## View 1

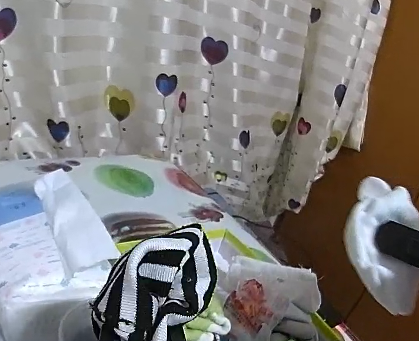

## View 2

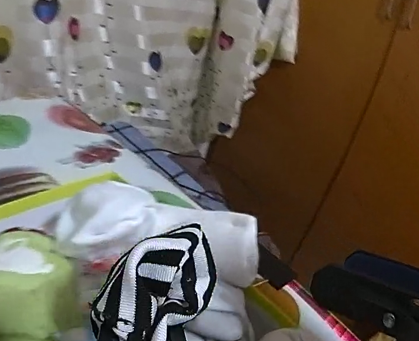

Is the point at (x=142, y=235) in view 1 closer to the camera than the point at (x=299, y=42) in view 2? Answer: yes
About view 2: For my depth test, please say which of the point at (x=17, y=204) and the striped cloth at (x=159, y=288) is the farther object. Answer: point at (x=17, y=204)
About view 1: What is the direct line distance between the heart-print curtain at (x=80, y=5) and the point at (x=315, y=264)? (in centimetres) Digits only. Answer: 98.9
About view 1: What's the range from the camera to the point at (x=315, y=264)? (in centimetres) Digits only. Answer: 112.7
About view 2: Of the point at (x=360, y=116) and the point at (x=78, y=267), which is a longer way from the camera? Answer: point at (x=360, y=116)
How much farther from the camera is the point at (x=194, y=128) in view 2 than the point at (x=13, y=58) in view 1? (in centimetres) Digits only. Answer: 47.7
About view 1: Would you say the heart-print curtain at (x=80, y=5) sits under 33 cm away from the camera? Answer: no
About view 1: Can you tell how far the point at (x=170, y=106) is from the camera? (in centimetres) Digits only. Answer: 74.3
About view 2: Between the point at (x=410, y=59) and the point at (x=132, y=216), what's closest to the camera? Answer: point at (x=132, y=216)
